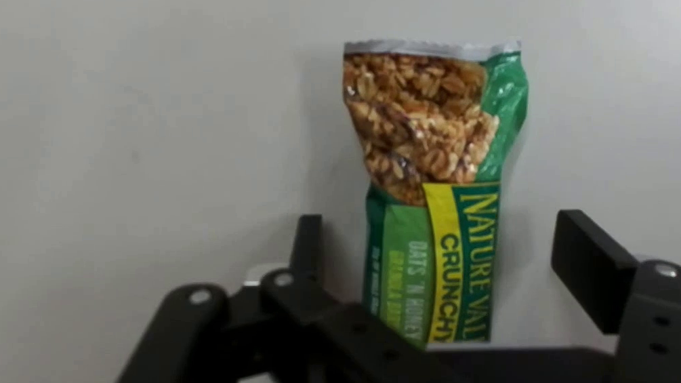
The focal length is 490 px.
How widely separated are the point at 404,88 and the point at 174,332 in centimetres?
8.8

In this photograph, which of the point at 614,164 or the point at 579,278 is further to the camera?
the point at 614,164

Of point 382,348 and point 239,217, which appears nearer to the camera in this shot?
point 382,348

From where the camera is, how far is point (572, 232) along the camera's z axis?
5.76 inches

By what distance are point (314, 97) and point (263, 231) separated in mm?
47

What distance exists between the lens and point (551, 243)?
0.172 meters

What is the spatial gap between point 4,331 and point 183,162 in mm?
84

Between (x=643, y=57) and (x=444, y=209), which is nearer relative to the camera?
(x=444, y=209)

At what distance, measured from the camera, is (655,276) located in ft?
0.372

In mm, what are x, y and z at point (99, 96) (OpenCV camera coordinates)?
(-74, -29, 152)

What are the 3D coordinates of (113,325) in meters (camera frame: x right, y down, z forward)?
(-0.076, 0.045, 0.169)

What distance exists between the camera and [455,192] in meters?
0.138

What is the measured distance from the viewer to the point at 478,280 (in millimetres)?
147

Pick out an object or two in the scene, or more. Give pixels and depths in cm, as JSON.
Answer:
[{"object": "green snack packet", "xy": [435, 213], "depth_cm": 14.0}]

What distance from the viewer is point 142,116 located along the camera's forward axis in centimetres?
15.4

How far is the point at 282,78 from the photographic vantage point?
0.505 ft

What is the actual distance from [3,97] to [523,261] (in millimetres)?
175

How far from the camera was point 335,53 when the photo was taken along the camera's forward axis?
15.3 cm
